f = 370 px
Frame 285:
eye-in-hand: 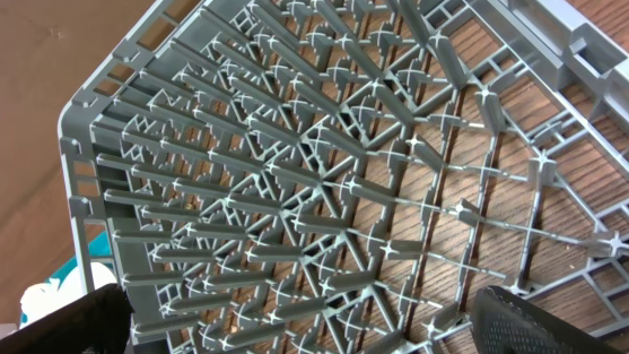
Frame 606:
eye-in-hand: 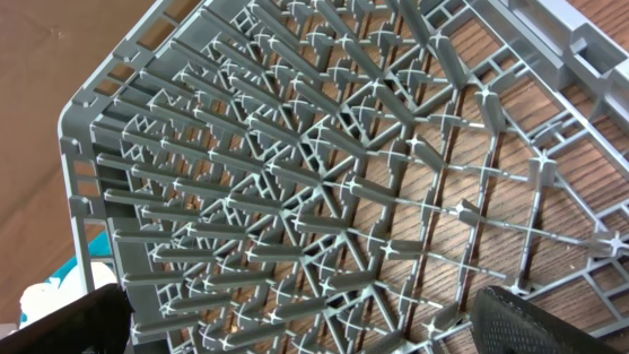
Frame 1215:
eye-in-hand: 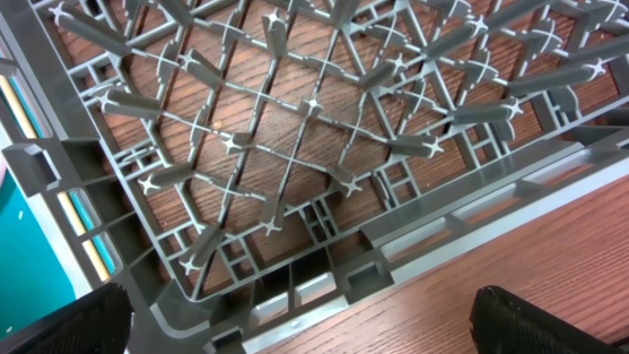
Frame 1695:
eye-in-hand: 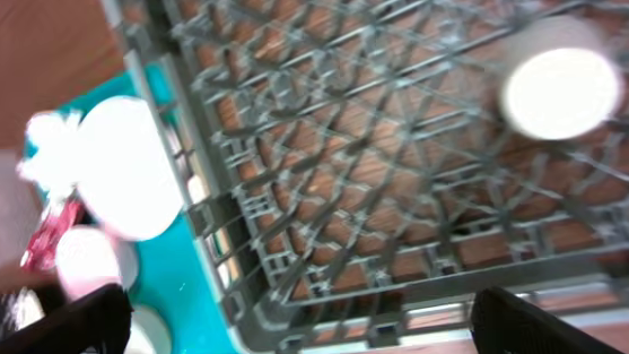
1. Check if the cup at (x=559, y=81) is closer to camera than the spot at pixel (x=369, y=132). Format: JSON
{"answer": true}
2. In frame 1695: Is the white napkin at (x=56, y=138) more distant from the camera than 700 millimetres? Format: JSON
{"answer": false}
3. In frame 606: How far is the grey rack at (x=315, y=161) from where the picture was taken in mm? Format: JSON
{"answer_mm": 375}
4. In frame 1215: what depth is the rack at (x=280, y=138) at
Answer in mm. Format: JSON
{"answer_mm": 290}
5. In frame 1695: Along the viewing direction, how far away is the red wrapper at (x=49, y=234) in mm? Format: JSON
{"answer_mm": 512}
